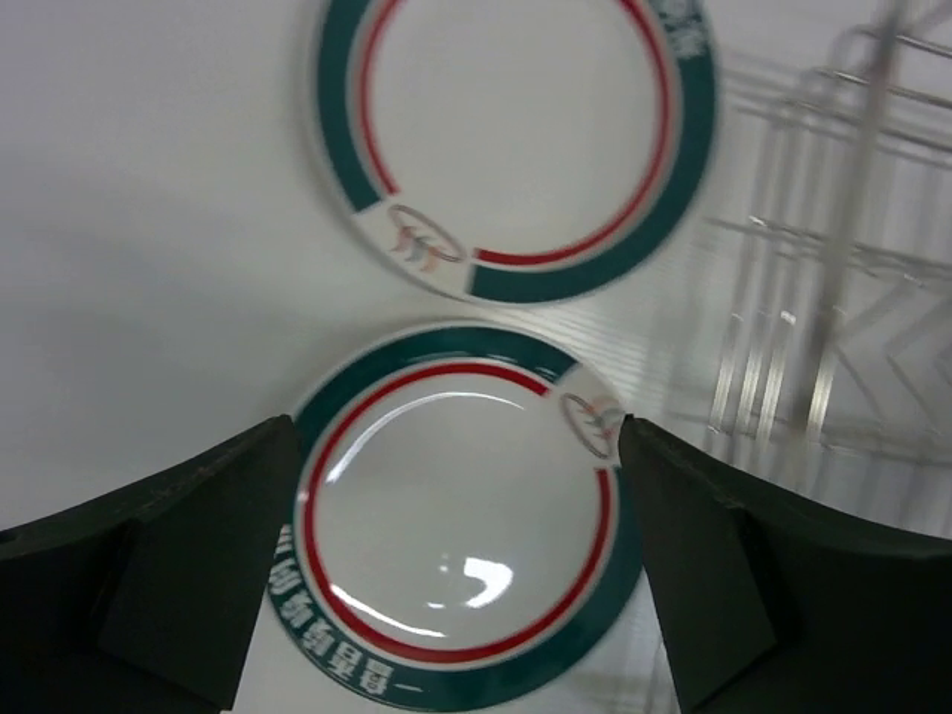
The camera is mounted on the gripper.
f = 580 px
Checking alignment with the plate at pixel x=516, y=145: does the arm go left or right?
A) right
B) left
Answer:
A) right
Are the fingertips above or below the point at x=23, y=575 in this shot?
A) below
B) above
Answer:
B) above
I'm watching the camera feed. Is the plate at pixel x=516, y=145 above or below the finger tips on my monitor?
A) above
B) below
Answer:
A) above
